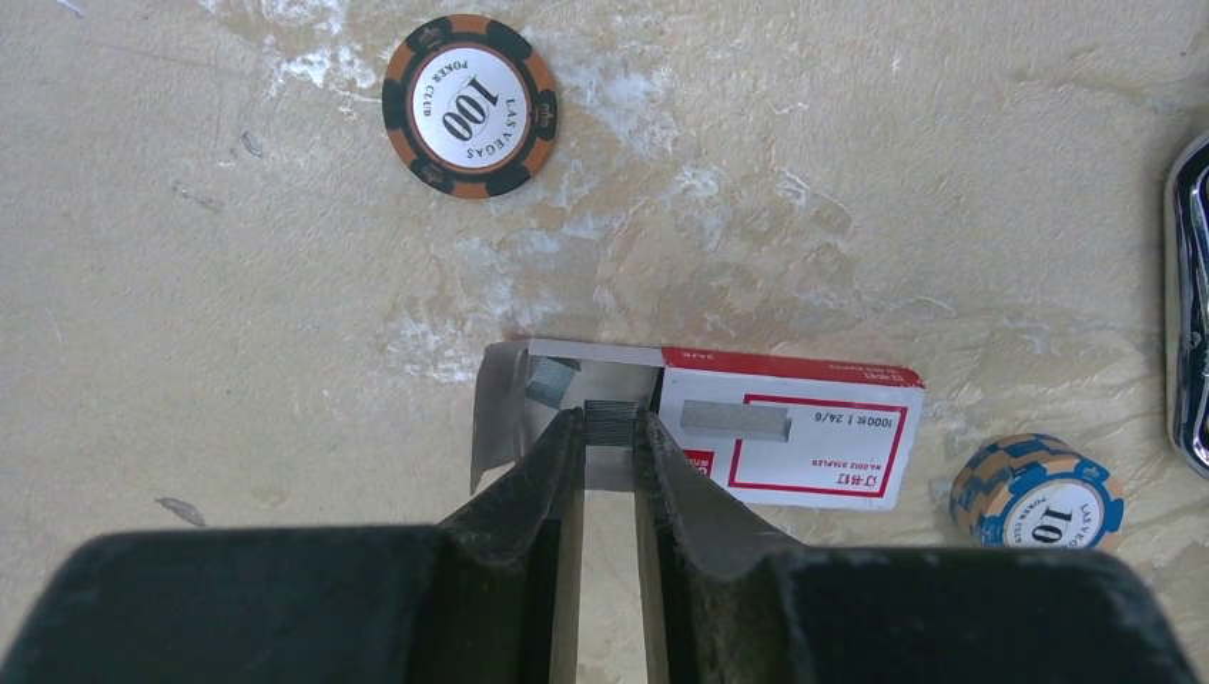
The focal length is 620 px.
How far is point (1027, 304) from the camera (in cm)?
16.4
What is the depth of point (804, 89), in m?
0.145
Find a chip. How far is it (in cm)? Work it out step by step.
Location: (468, 84)
Opposite edges: (382, 106), (556, 106)
Size in pixels = 556 − 382 = 174 px
True size ≈ 4.0 cm
Depth = focal length × true size / size in pixels = 620 × 4.0 / 174 = 14.3 cm
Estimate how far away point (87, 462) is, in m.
0.170
